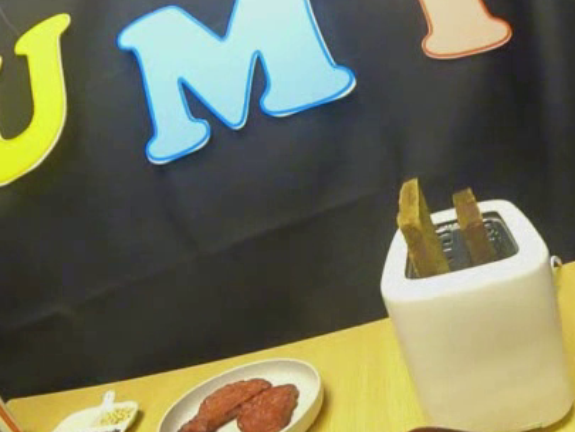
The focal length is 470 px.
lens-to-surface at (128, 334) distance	73.4 centimeters
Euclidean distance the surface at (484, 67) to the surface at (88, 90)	65.9 centimeters
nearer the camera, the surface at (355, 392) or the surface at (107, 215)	The surface at (355, 392)
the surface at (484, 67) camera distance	65.2 centimeters
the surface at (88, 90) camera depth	70.8 centimeters
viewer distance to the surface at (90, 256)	72.7 centimeters
